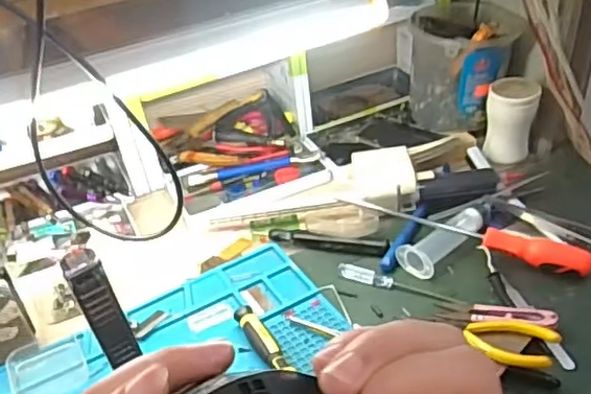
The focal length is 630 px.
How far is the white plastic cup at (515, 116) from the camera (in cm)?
72.2
